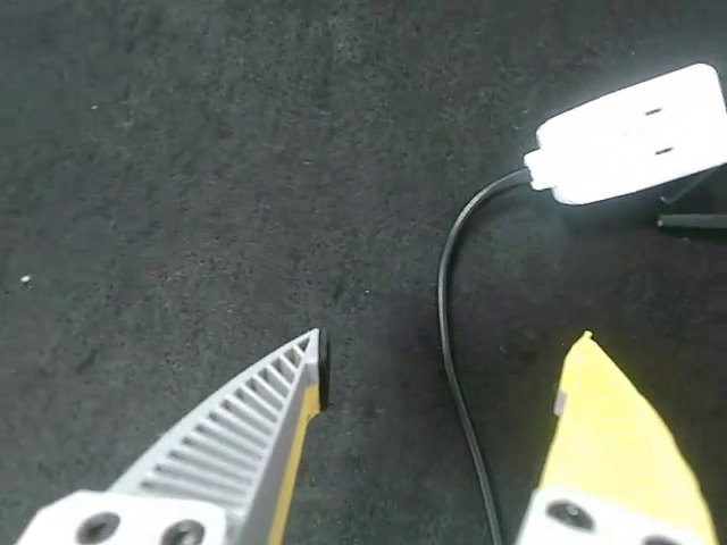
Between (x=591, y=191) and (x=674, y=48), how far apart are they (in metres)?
0.069

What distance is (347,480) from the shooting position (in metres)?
0.161

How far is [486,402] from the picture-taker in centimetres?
16.3

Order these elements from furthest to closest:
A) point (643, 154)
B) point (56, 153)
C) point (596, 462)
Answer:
point (56, 153), point (643, 154), point (596, 462)

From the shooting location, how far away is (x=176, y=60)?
17.8 cm

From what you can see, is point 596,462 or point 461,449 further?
point 461,449

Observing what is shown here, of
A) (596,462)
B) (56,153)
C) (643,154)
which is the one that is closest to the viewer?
(596,462)

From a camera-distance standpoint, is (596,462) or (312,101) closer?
(596,462)

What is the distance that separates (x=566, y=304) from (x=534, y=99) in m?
0.070

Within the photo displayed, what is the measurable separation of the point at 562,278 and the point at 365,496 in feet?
0.305

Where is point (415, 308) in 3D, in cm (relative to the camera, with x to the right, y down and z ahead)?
(2.1, 1.4, 16.7)

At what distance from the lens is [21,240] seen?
6.75 inches

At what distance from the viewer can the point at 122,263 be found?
17.0 cm

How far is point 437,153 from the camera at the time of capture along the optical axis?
0.567 feet

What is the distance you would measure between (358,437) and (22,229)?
13.0cm

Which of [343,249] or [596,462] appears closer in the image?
[596,462]

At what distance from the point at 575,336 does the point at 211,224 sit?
12.3cm

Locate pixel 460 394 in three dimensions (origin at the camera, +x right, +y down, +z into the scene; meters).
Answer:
(0.034, 0.040, 0.162)

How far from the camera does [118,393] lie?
0.165 meters

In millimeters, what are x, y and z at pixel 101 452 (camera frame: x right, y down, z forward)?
(-78, 58, 163)

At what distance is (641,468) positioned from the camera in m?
0.082

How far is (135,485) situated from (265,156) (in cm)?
11.7

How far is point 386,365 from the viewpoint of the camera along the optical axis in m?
0.165
